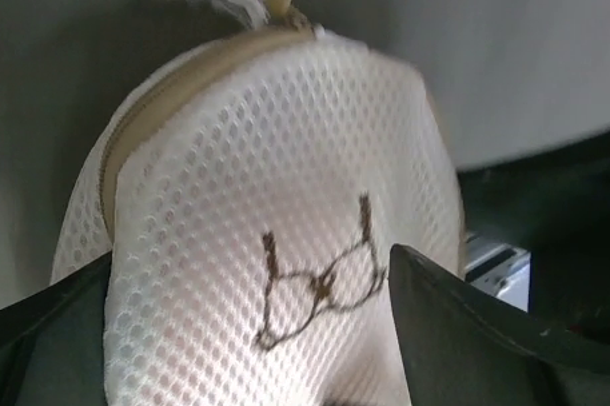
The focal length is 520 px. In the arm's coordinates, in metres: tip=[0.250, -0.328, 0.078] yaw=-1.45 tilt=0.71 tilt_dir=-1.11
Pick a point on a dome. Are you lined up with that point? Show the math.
Dome: at (263, 176)
Spot straight below the gripper: (259, 257)
Gap right in the picture ≈ 0.007 m
Gap up in the picture ≈ 0.021 m
Picture right, in the arm's axes = (cos(yaw), sin(yaw)) = (cos(-1.45), sin(-1.45)) = (0.121, -0.993)
Picture up, in the arm's axes = (-sin(yaw), cos(yaw)) = (0.993, 0.121)
Move = gap right · picture right + gap up · picture up = 0.007 · (0.121, -0.993) + 0.021 · (0.993, 0.121) = (0.022, -0.004) m
New position = tip + move = (0.250, -0.328) + (0.022, -0.004) = (0.272, -0.332) m
Length of the move = √(0.022² + (-0.004)²) = 0.022 m
Lined up (within 0.02 m)? 0.022 ≥ 0.02, so no
